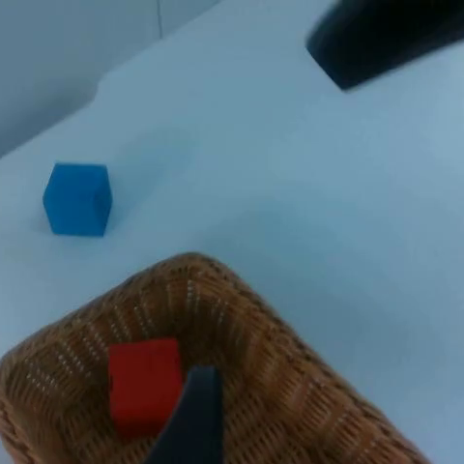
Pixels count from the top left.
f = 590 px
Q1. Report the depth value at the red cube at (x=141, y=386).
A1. The range from the camera to the red cube at (x=141, y=386) is 40.2 cm.

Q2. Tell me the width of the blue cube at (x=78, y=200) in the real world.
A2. In reality, the blue cube at (x=78, y=200) is 7.0 cm wide.

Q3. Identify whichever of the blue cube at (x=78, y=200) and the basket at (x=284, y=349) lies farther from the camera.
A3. Looking at the blue cube at (x=78, y=200) and the basket at (x=284, y=349), the one further back is the blue cube.

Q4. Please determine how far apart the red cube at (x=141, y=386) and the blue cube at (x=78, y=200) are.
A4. The distance separating the red cube at (x=141, y=386) and the blue cube at (x=78, y=200) is roughly 20.5 cm.

